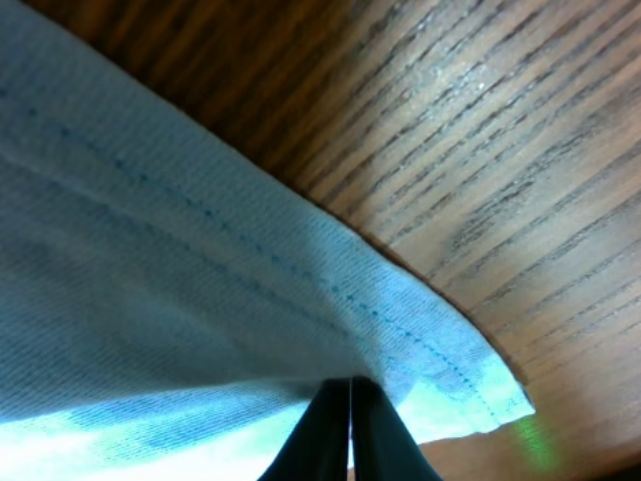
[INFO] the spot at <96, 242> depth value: 2.5 inches.
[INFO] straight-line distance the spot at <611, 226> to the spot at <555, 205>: 0.5 inches.
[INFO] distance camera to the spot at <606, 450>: 6.2 inches.
